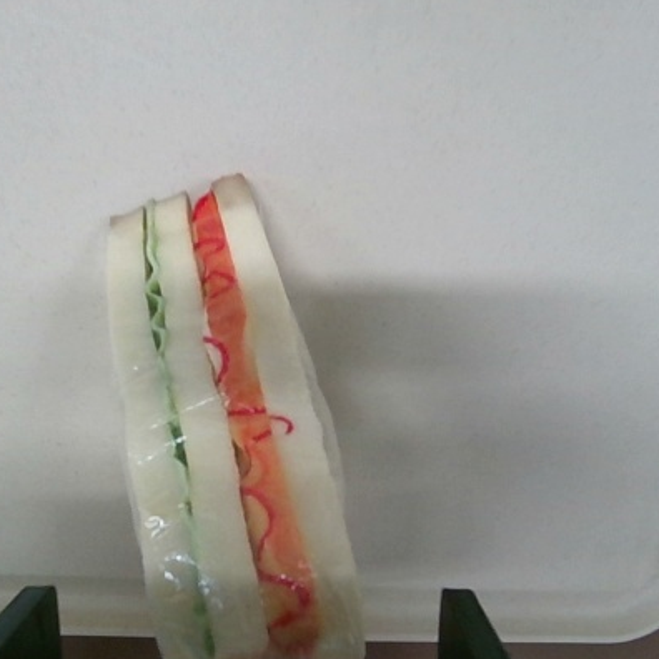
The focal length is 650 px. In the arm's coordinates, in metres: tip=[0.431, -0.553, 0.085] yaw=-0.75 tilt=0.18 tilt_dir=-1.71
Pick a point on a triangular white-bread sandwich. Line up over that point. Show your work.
Triangular white-bread sandwich: at (307, 448)
Going straight down, the gripper lands at: (254, 598)
Gap right in the image ≈ 0.014 m
Gap up in the image ≈ 0.039 m
Image right, in the arm's axes = (cos(yaw), sin(yaw)) = (cos(-0.75), sin(-0.75)) = (0.732, -0.682)
Image up, in the arm's axes = (-sin(yaw), cos(yaw)) = (0.682, 0.732)
Move = gap right × image right + gap up × image up = 0.014 × (0.732, -0.682) + 0.039 × (0.682, 0.732) = (0.037, 0.019) m
New position = tip + move = (0.431, -0.553) + (0.037, 0.019) = (0.468, -0.534) m
Distance to move = √(0.037² + 0.019²) = 0.042 m
Lined up to begin with (within 0.02 m)? 0.042 ≥ 0.02, so no
